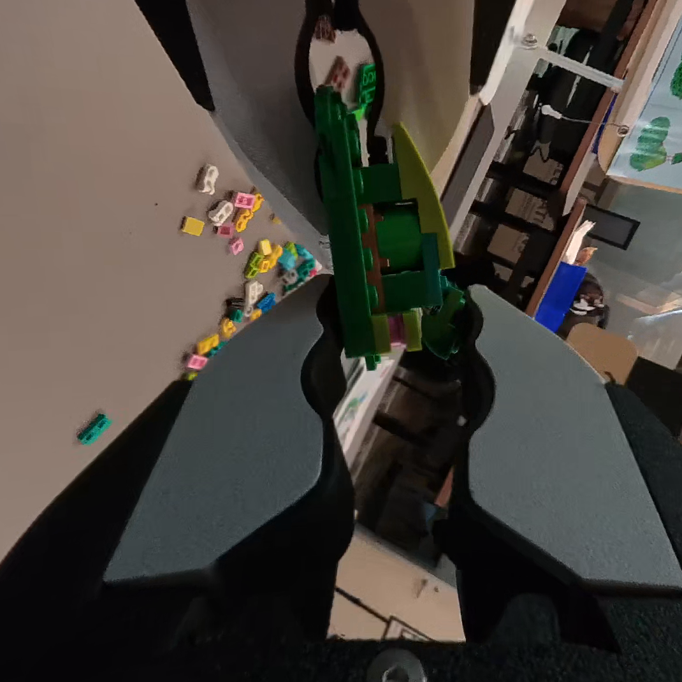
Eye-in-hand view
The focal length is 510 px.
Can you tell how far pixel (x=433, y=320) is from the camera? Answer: 0.115 m
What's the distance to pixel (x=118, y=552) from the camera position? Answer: 0.069 m
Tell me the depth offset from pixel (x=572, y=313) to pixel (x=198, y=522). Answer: -2.020 m
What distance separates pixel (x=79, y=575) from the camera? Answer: 0.067 m
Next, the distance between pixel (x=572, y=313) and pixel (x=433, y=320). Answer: 2.206 m
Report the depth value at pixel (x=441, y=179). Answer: 0.134 m
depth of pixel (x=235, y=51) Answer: 0.118 m
